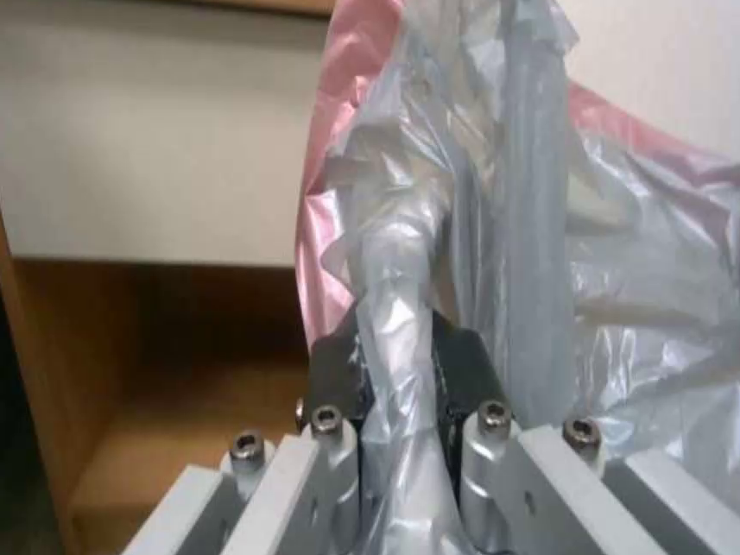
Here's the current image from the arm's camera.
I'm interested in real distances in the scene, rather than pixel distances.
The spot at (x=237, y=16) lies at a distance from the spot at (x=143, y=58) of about 2.9 inches.
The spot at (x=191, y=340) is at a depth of 25.8 inches.
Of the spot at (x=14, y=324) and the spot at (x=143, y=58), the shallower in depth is the spot at (x=143, y=58).
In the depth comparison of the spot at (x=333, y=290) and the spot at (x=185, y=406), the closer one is the spot at (x=333, y=290).
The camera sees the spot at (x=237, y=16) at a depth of 11.8 inches.
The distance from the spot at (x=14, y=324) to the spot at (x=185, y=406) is 9.2 inches.
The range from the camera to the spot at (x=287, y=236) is 14.3 inches.
